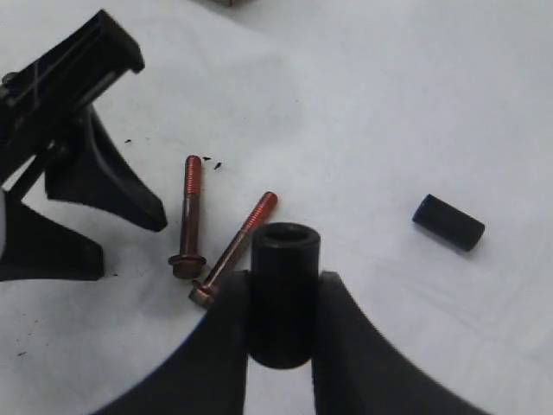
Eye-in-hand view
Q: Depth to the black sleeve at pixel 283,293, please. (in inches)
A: approximately 4.2 inches
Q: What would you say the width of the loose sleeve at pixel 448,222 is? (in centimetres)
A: approximately 1.8 centimetres
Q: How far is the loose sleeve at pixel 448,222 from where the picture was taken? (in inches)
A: approximately 9.1 inches
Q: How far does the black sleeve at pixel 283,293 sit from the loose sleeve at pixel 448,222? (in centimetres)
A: approximately 15.5 centimetres
